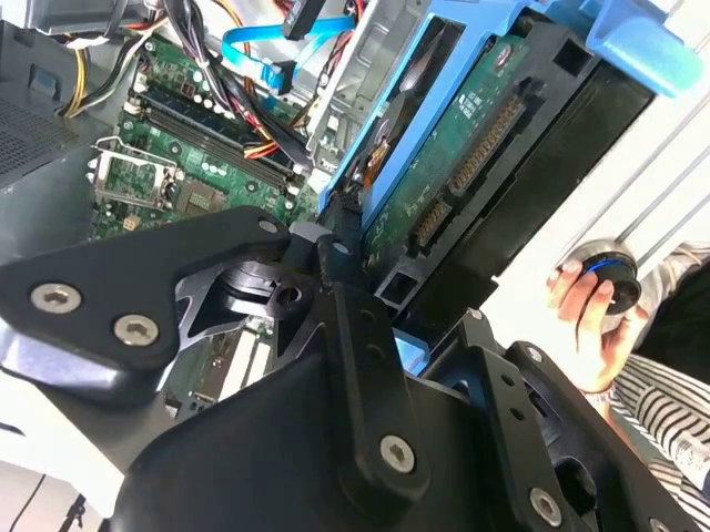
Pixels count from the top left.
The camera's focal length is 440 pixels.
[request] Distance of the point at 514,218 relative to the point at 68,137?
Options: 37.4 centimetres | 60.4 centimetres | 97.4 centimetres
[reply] 37.4 centimetres
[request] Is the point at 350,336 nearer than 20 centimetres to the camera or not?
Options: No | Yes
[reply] Yes
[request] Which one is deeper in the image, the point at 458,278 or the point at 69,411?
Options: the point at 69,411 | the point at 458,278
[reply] the point at 458,278
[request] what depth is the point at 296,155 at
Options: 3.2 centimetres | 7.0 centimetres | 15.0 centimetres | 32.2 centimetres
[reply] 32.2 centimetres
